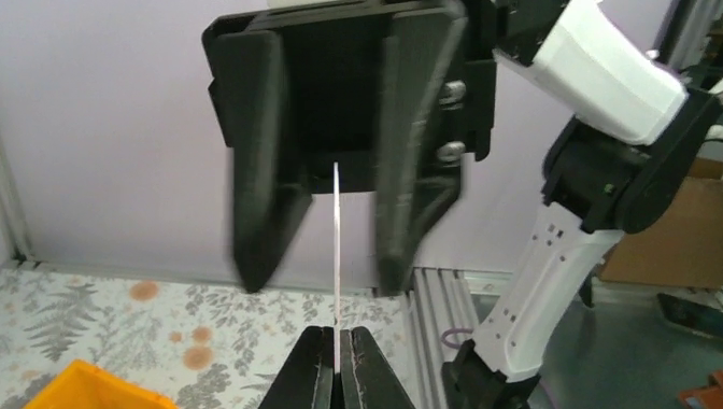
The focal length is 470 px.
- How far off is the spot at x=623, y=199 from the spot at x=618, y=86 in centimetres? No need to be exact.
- That's roughly 11 centimetres.
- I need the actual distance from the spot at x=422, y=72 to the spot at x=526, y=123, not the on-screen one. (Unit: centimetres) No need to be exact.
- 66 centimetres or so.
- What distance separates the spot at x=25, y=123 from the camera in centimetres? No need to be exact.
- 69 centimetres from the camera.
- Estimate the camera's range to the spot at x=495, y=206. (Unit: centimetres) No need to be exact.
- I'd say 81 centimetres.
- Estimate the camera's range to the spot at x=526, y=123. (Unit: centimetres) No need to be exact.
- The depth is 73 centimetres.
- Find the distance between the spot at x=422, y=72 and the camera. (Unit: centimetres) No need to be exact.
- 12 centimetres from the camera.
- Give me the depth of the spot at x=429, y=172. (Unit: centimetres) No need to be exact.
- It's 15 centimetres away.
